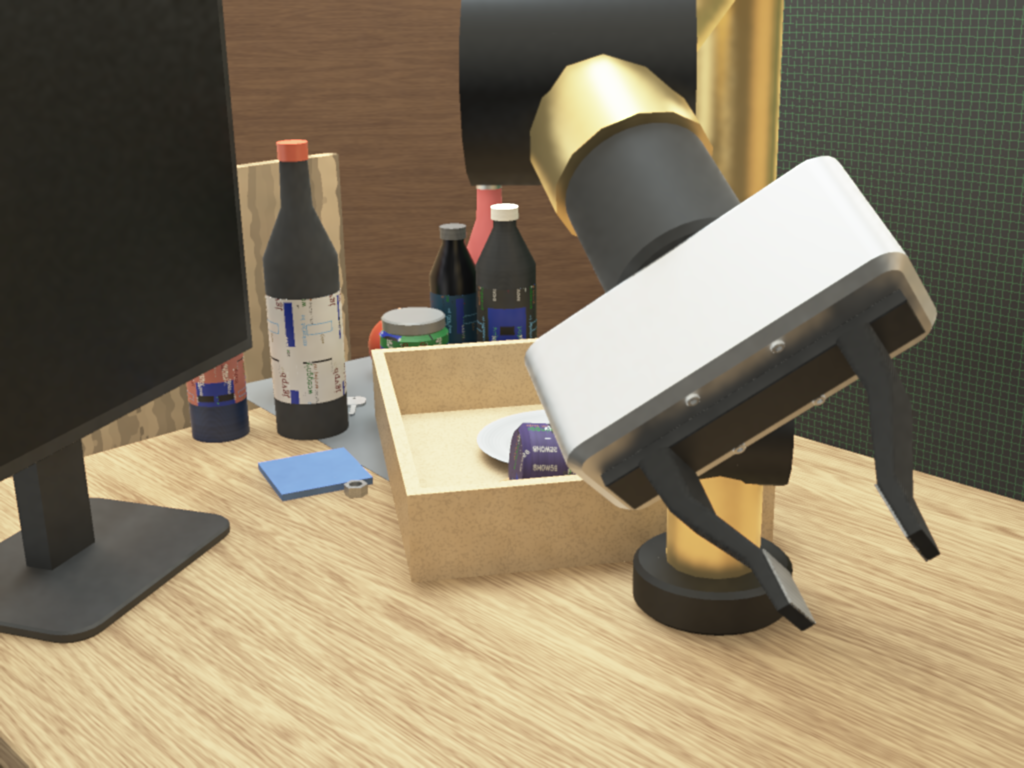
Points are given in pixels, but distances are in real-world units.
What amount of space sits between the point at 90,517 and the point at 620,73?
27.88 inches

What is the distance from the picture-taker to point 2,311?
0.917m

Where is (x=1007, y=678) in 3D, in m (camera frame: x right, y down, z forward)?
(0.334, 0.199, 0.849)

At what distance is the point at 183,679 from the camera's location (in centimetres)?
86.8

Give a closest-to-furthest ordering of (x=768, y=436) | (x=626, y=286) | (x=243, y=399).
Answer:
(x=626, y=286)
(x=768, y=436)
(x=243, y=399)

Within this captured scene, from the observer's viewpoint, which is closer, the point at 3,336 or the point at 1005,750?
the point at 1005,750

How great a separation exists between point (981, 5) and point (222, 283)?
85.0 cm

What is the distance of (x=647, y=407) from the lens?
0.436m

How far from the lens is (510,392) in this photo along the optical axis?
1.377 meters

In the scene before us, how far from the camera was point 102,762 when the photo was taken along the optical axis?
0.779 metres

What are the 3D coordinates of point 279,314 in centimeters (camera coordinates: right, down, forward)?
(-23.4, -7.0, 126.6)

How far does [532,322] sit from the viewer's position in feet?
4.599

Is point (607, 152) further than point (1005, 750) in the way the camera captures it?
No

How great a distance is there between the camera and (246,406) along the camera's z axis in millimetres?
1320

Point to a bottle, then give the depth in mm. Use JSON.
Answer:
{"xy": [506, 282], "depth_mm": 1371}

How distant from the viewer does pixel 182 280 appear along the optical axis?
112.7cm

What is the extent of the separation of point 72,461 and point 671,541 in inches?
19.12

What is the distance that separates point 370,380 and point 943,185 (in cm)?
69.5
